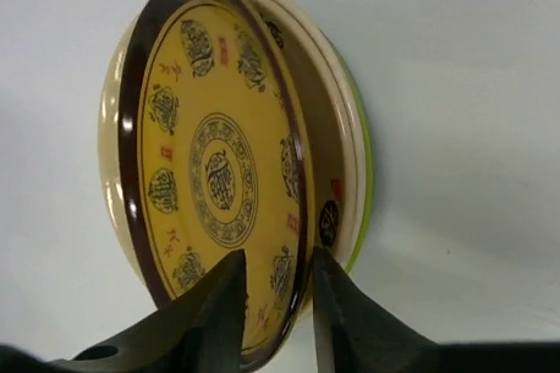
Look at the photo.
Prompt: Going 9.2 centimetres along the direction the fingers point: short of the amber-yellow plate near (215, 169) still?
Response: No.

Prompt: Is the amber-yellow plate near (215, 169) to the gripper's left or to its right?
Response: left

